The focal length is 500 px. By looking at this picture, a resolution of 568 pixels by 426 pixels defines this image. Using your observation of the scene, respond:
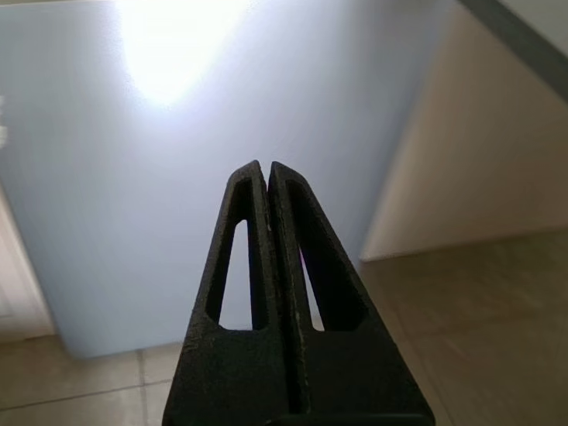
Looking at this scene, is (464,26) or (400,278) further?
(400,278)

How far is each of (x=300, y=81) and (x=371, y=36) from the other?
10.1cm

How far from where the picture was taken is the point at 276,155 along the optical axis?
72.9 centimetres

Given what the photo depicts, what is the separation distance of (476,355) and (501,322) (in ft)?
0.377

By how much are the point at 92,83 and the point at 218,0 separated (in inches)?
6.90

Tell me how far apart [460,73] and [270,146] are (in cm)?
33.6

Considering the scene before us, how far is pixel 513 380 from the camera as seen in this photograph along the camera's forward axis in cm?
112.7

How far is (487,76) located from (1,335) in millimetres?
1058

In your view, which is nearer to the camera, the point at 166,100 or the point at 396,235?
the point at 166,100

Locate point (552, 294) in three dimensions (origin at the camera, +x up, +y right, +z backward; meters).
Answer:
(-0.190, 0.627, -1.283)

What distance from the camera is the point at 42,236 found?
729 mm

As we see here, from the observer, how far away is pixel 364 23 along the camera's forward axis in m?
0.614

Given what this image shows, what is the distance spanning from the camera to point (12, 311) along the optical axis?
97.5 cm

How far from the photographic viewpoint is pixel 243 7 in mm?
554

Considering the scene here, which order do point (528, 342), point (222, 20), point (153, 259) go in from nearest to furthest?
point (222, 20) → point (153, 259) → point (528, 342)

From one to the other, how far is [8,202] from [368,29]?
528 millimetres

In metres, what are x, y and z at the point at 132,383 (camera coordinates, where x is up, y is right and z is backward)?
(-0.347, -0.308, -1.018)

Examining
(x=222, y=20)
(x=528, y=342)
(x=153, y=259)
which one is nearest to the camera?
(x=222, y=20)

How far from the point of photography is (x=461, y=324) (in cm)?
120.2

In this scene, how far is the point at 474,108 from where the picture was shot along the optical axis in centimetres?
89.3

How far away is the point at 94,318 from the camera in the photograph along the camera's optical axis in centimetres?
91.8

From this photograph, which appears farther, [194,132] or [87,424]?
[87,424]

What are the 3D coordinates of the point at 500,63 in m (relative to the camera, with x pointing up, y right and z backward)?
(0.236, 0.337, -0.830)
